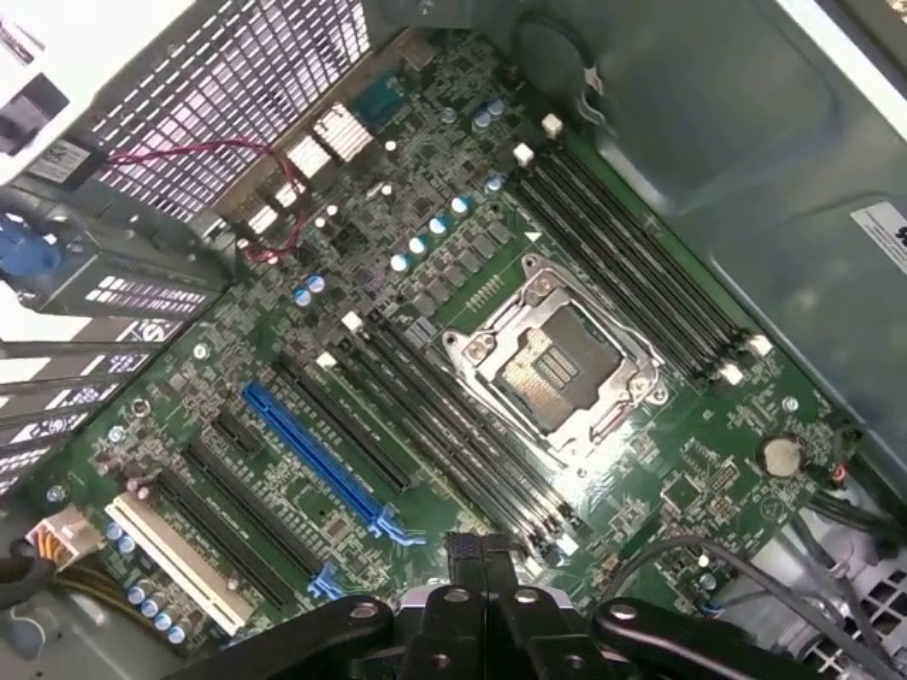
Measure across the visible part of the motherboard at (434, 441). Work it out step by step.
Physical size ≈ 30.2 cm
Edge pixels: (234, 638), (659, 222)
Apparent size = √((659 - 234)² + (638 - 222)²) = 595 px
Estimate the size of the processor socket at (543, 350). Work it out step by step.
Physical size ≈ 8.4 cm
Edge pixels: (501, 306), (617, 426)
Apparent size = √((617 - 501)² + (426 - 306)²) = 167 px
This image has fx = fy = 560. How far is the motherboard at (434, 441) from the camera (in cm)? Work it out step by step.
Depth = focal length × physical size / apparent size = 560 × 30.2 / 595 = 28.4 cm
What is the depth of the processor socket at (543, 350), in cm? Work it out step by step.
Depth = focal length × physical size / apparent size = 560 × 8.4 / 167 = 28.2 cm
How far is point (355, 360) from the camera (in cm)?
27.7
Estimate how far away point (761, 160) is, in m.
0.200
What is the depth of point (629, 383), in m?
0.281
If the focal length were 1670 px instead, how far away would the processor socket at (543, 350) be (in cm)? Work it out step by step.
Depth = focal length × physical size / apparent size = 1670 × 8.4 / 167 = 84.0 cm
